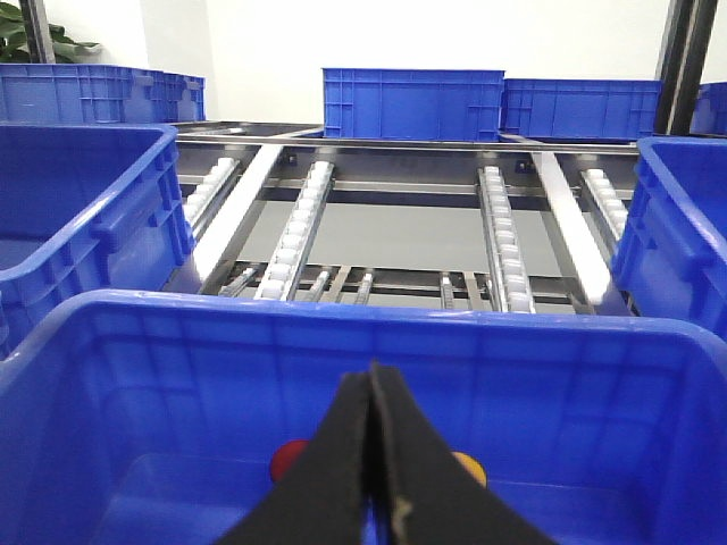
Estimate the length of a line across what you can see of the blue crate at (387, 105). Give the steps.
Real size ~ 42.1 cm
Edge pixels: (324, 103), (498, 106)
Size in the image = sqrt((498 - 324)**2 + (106 - 103)**2) = 174 px
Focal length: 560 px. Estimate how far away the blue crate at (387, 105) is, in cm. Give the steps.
Distance = focal length * real size / size in the image = 560 * 42.1 / 174 = 135.5 cm
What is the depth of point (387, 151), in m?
1.019
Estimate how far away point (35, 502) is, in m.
0.344
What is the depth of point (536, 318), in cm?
36.4
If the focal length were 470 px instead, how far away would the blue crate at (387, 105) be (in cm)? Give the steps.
Distance = focal length * real size / size in the image = 470 * 42.1 / 174 = 113.7 cm
